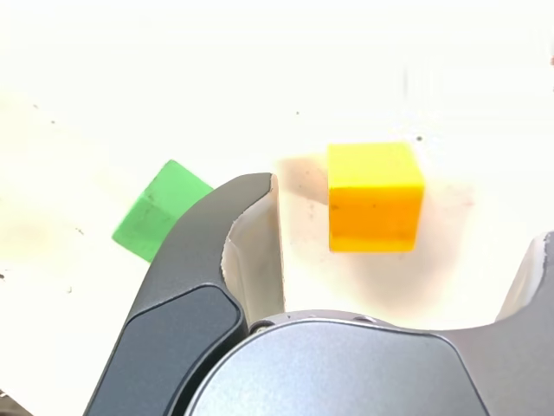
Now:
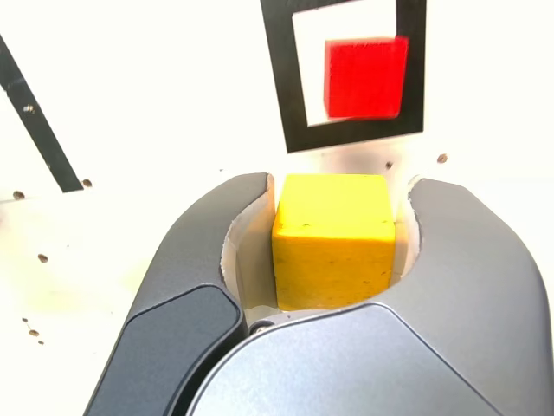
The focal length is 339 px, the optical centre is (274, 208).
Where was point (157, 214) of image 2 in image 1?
[124, 44]
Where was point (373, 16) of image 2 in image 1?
out of view
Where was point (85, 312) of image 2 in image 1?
[45, 231]
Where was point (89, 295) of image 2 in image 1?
[46, 204]
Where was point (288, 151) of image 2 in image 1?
out of view
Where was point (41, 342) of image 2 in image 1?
out of view
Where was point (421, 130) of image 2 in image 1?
out of view
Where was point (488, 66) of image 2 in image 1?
out of view
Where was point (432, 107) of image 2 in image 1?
out of view
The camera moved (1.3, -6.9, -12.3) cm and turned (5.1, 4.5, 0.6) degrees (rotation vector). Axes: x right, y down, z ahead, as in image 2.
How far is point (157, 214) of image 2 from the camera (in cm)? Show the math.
Match in image 1: (124, 44)
Lens distortion: small
With the camera's turn undone = (124, 44) rotated by (-5.1, -4.5, -0.6) degrees = (96, 76)
Parallax in y = 76 - 214 = -138 px
Pixels from centre = 76 - 208 = -132 px
Depth = (focal length · move down - pixels from centre · move ahead) / parallax = (339 · (-6.9) - (-132) · (-12.3)) / (-138) = (-2339.1 - 1623.6) / (-138) = -3962.7 / (-138) = 28.7 cm
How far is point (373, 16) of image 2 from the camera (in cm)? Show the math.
Match in image 1: out of view, so can't triangulate
Estimated depth ≈ 20.4 cm
